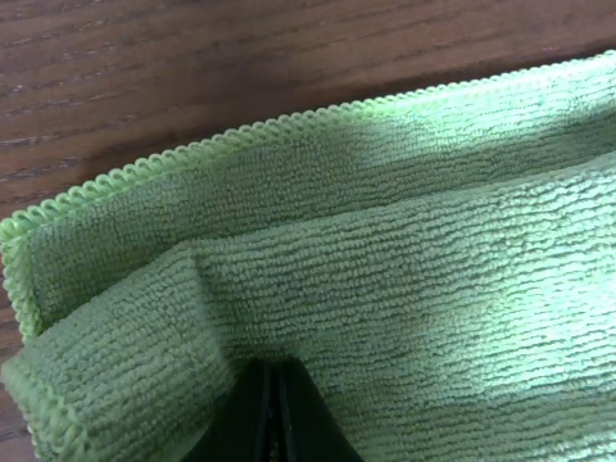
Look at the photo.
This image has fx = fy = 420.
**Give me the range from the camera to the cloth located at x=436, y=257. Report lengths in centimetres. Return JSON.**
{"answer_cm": 9.2}

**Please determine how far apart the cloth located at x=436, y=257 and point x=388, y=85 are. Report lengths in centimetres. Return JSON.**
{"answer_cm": 4.7}

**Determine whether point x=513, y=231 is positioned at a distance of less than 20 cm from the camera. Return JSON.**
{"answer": true}

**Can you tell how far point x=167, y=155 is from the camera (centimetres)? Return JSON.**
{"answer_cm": 9.2}

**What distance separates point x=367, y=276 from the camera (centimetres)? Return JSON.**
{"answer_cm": 9.0}

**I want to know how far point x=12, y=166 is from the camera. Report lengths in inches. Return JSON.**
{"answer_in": 3.6}

